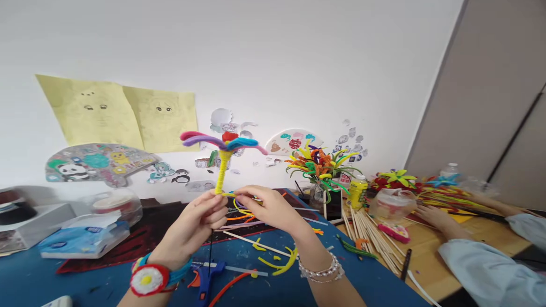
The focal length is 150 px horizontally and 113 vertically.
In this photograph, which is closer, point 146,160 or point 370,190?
point 146,160

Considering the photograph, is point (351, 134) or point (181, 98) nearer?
point (181, 98)

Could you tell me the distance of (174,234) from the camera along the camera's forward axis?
0.177m

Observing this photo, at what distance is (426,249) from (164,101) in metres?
1.073

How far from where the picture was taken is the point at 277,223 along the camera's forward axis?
0.712 feet

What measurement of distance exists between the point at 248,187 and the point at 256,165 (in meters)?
0.487

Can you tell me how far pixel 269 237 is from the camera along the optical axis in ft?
1.426

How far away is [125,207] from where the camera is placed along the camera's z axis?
0.409 m

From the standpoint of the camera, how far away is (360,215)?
638 mm

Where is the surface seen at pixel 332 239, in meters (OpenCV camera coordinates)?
(0.179, 0.349, 0.452)

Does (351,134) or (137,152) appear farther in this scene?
(351,134)

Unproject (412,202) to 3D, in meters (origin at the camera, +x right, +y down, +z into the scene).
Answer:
(0.496, 0.237, 0.569)

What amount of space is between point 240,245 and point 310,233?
0.297 metres

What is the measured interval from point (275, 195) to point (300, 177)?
59.5 cm

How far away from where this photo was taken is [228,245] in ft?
1.277

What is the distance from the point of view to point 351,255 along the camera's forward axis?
0.394 metres

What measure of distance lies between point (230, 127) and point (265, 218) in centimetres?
52.2

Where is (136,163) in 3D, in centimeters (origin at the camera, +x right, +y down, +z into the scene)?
(-53.4, 5.1, 52.7)

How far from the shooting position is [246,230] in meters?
0.460

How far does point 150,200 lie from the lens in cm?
59.9

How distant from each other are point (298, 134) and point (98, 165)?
845 millimetres
